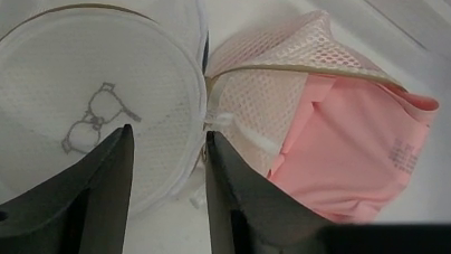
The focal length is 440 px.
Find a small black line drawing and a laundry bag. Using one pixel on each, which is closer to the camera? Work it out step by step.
Small black line drawing: pixel (82, 139), depth ≈ 30.3 cm
Laundry bag: pixel (310, 112), depth ≈ 35.9 cm
Comparison: 30.3 < 35.9
Closer: small black line drawing
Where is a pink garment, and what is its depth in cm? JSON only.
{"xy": [357, 134], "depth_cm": 34.0}
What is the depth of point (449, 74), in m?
0.570
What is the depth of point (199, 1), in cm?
33.5
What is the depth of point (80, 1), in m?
0.296
